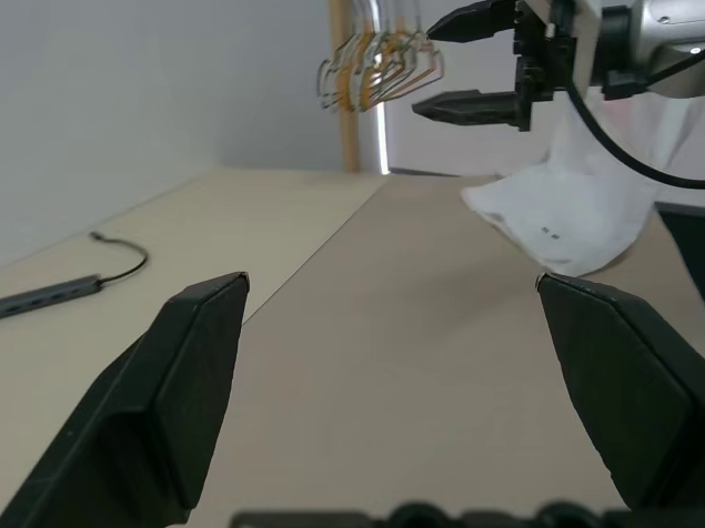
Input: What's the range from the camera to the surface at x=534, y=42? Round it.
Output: around 28 centimetres
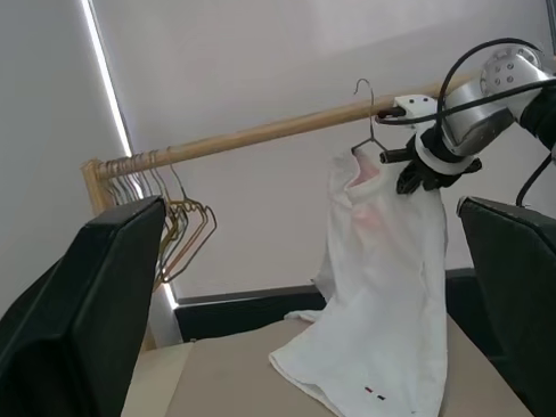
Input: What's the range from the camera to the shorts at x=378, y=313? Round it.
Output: around 63 centimetres
